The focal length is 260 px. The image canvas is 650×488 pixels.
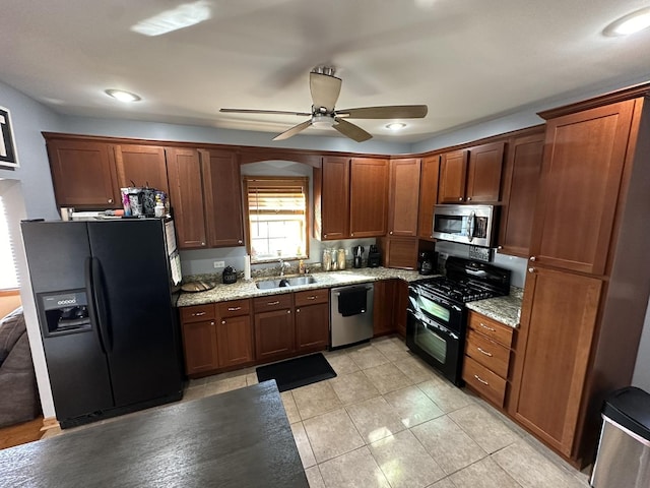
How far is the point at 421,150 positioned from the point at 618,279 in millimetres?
2734

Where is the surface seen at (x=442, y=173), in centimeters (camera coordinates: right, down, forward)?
(138, -83, 311)

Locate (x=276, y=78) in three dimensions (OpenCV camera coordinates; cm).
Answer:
(-34, -117, 187)

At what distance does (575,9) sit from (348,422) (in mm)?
2969

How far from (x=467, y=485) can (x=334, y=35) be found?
2.87 meters

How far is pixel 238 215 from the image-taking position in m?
3.05

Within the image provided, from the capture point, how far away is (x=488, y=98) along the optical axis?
2.23 m

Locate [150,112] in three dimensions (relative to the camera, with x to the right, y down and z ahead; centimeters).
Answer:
(-167, -126, 254)

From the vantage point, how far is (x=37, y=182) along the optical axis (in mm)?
2242

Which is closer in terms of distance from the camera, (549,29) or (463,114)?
(549,29)

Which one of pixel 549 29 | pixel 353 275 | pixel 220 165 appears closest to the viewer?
pixel 549 29

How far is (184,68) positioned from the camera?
5.68 feet

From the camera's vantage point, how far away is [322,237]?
11.4 ft

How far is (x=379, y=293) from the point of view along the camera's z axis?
3.50 meters

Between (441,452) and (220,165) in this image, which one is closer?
(441,452)

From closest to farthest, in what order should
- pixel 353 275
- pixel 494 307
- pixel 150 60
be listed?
pixel 150 60, pixel 494 307, pixel 353 275

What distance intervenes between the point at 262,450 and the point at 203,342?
2.00 meters

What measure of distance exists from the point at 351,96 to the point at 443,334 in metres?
2.44

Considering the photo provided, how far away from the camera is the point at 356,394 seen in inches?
103

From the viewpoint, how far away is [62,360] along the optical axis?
2186 millimetres

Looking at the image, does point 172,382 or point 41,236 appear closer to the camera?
point 41,236

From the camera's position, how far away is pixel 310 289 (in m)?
3.11

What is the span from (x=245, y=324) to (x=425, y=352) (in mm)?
2049
